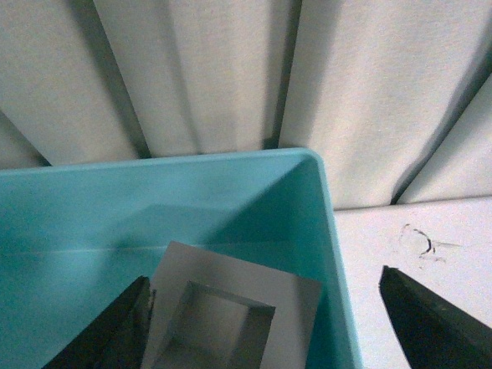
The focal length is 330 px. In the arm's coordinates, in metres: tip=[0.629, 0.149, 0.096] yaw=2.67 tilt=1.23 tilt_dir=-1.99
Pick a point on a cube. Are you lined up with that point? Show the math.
Cube: at (224, 335)
Where the gripper would land, going straight down: (262, 353)
Error right in the image ~ -0.019 m
Error up in the image ~ 0.011 m
Image right, in the arm's axes = (cos(yaw), sin(yaw)) = (cos(2.67), sin(2.67)) = (-0.891, 0.454)
Image up, in the arm's axes = (-sin(yaw), cos(yaw)) = (-0.454, -0.891)
Move = error right * image right + error up * image up = -0.019 * (-0.891, 0.454) + 0.011 * (-0.454, -0.891) = (0.012, -0.018) m
New position = tip + move = (0.629, 0.149) + (0.012, -0.018) = (0.641, 0.131) m
Length of the move = sqrt(0.012**2 + (-0.018)**2) = 0.022 m
Lined up (within 0.02 m)? 0.022 >= 0.02, so no
